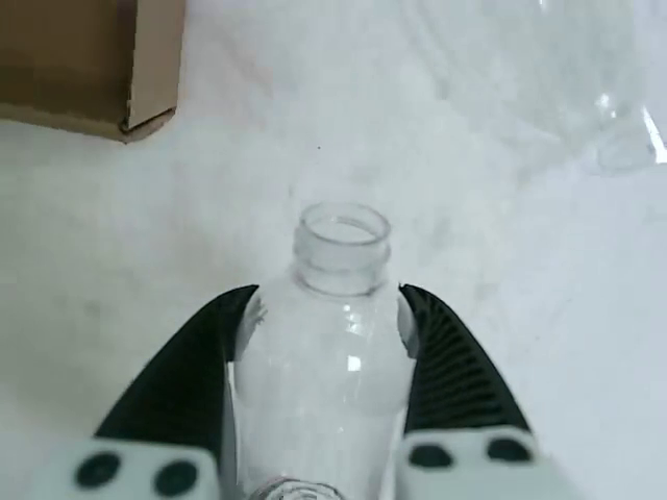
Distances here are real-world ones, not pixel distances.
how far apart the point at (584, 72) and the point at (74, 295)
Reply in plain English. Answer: 241mm or so.
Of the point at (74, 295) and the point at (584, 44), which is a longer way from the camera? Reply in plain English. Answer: The point at (74, 295) sits farther back.
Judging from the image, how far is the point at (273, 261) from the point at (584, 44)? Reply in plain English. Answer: ~153mm
